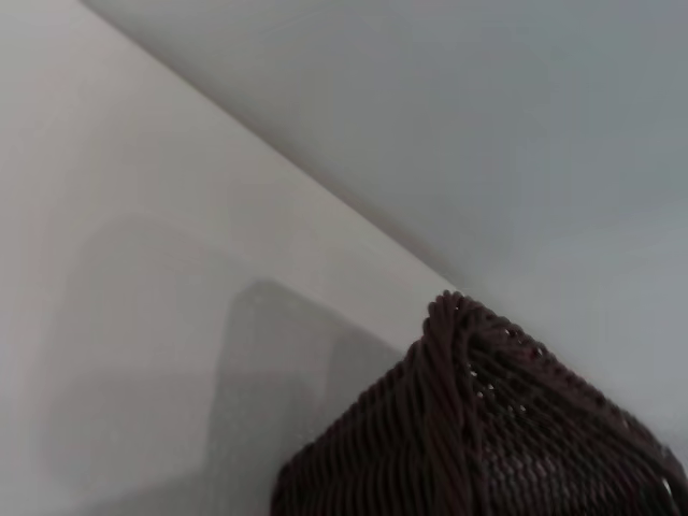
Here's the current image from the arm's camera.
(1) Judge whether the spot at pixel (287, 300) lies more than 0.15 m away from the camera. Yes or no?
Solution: yes
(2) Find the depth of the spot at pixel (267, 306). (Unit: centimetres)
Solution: 30.3
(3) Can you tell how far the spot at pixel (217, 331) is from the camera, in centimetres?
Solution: 27.7
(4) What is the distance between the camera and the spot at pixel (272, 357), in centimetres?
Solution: 29.6
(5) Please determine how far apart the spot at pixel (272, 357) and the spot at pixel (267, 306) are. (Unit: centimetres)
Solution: 2.4
